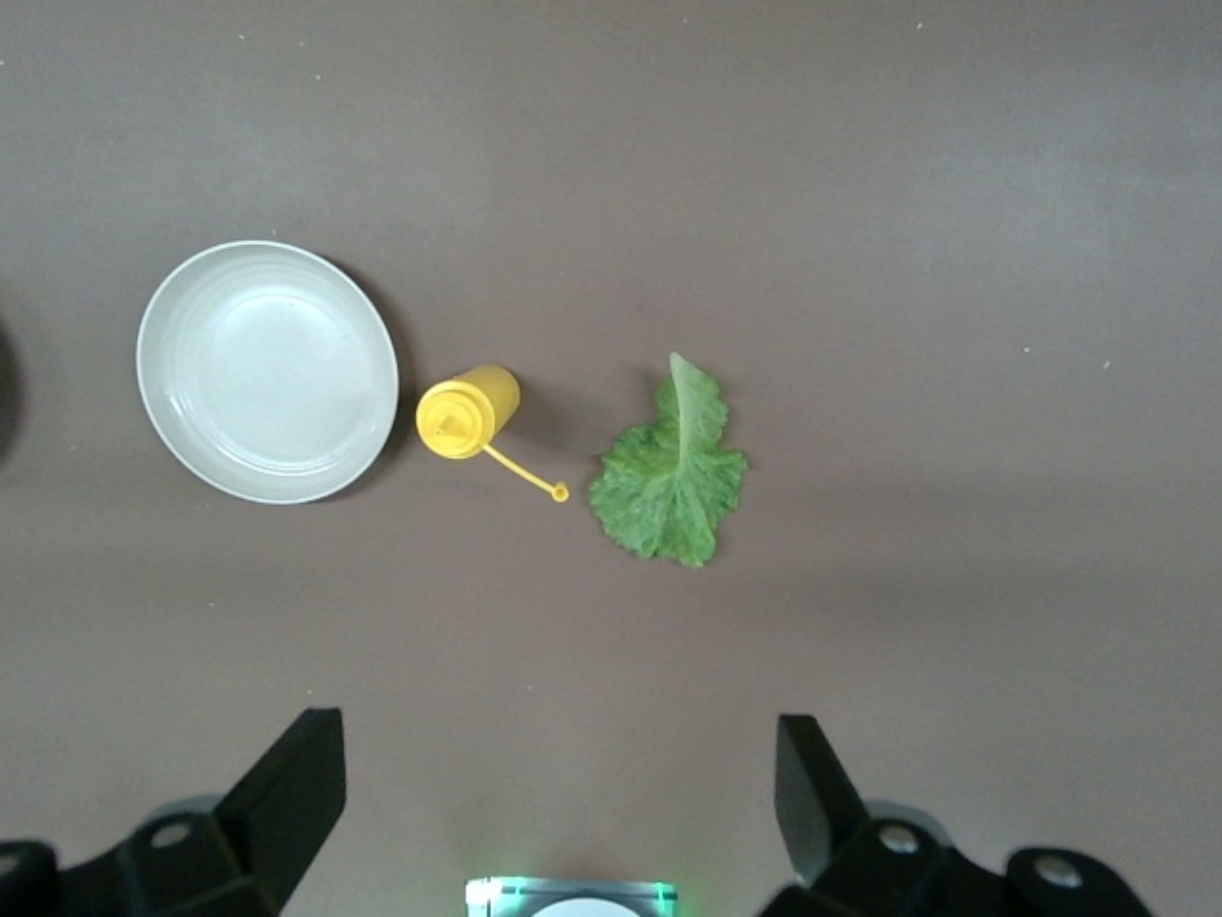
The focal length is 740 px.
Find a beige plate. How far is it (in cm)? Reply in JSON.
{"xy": [268, 371], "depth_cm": 57.3}
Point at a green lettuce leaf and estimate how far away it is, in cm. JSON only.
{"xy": [669, 478], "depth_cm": 57.4}
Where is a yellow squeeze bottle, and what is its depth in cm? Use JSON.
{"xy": [468, 415], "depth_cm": 43.2}
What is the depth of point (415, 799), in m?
0.662
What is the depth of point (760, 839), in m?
0.668
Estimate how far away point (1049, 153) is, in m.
0.539
